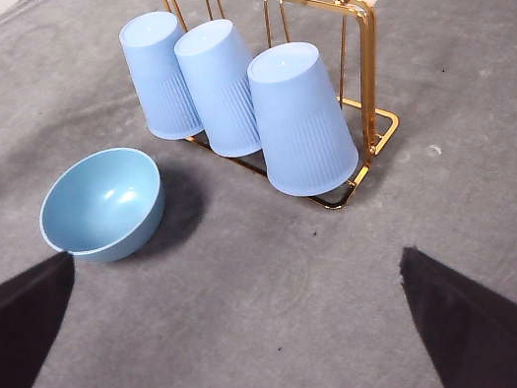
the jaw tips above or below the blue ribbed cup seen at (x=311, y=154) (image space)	below
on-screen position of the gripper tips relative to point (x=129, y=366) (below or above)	above
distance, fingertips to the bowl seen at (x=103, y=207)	37.0 cm
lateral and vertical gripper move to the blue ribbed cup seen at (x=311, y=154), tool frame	right 5.8 cm; down 5.1 cm
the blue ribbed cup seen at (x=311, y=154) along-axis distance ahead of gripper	22.0 cm
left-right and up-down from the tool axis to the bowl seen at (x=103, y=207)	left 14.0 cm; down 14.5 cm
